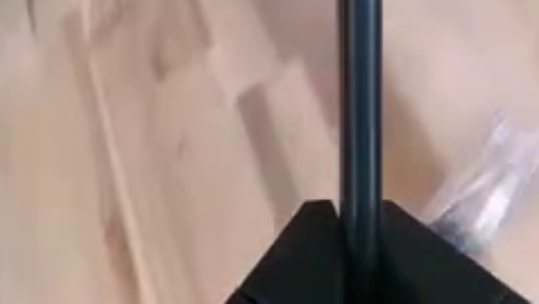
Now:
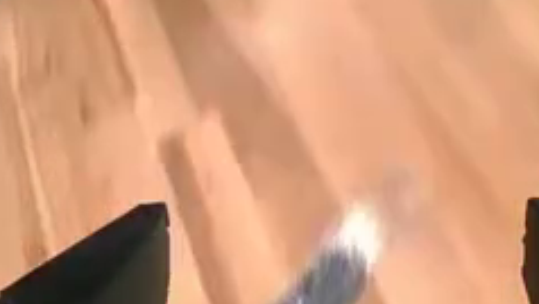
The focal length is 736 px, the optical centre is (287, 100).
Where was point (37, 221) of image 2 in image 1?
[113, 184]
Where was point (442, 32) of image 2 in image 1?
out of view
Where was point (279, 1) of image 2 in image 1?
out of view
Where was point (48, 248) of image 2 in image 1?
[125, 214]
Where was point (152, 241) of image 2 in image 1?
on the gripper
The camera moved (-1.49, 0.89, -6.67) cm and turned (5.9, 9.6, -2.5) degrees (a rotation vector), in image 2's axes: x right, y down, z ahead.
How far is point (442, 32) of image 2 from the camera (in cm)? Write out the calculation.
In image 1: out of view, so can't triangulate
Depth by eye: about 43.1 cm
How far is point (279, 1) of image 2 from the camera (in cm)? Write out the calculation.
In image 1: out of view, so can't triangulate
Depth by eye: about 48.4 cm
